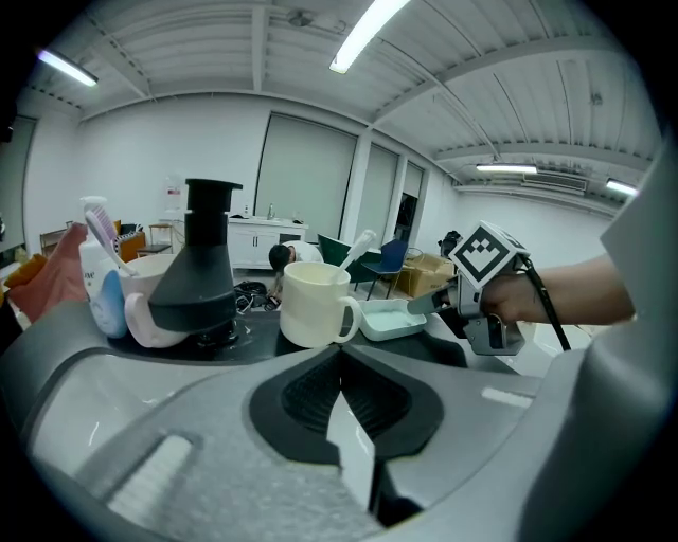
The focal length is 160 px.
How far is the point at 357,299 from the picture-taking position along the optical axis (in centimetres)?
207.7

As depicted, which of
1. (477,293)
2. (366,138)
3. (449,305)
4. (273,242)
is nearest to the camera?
(477,293)

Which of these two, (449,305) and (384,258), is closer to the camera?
(449,305)

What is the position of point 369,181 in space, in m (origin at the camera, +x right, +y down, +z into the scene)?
(0.613, -1.764, 2.902)

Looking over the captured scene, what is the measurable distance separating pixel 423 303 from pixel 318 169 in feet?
9.695

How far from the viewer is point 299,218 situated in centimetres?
267.8

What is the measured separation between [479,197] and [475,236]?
16.889 ft

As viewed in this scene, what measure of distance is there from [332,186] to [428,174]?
246.2cm

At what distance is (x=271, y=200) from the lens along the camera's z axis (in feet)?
7.786

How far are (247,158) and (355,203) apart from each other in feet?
6.516

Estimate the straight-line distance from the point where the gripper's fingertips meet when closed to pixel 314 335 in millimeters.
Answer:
75

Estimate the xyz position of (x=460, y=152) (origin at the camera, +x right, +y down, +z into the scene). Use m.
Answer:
(2.452, -2.364, 2.306)

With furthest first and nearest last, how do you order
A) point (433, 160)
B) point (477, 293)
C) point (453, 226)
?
point (453, 226) → point (433, 160) → point (477, 293)

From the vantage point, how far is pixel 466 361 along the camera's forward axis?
0.180m

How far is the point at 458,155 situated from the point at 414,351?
4009 mm

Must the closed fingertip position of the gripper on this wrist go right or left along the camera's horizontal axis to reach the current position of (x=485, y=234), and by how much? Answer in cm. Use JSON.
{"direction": "right", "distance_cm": 18.1}

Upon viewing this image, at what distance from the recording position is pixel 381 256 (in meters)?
2.383

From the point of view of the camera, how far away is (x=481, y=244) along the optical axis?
163mm

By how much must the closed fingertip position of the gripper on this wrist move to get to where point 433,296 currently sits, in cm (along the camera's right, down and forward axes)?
(14.2, -1.1, 11.8)

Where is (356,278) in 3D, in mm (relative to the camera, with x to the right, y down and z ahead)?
(296, 144, 2584)

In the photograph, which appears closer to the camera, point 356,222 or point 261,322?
point 261,322

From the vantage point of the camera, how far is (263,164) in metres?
2.124

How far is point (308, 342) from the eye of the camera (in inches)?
6.79

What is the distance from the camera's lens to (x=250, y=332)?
175 mm

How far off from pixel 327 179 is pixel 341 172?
32.0 centimetres

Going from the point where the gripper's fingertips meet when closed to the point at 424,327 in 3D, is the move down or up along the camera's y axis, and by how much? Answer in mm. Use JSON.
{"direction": "down", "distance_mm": 48}

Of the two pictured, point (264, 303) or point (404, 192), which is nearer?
point (264, 303)
